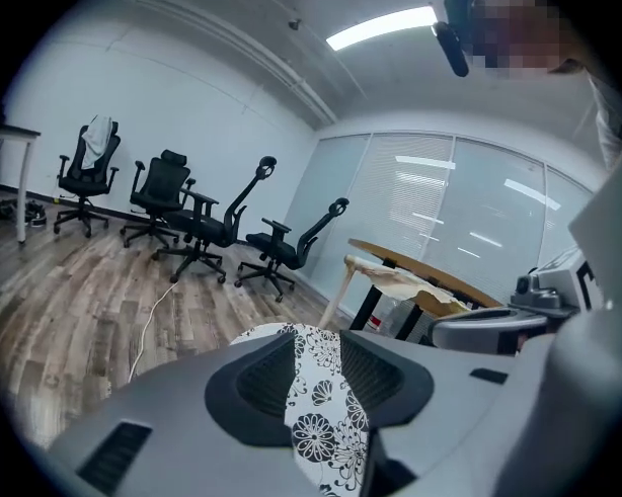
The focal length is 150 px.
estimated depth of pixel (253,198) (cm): 234
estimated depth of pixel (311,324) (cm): 117
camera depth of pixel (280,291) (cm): 134
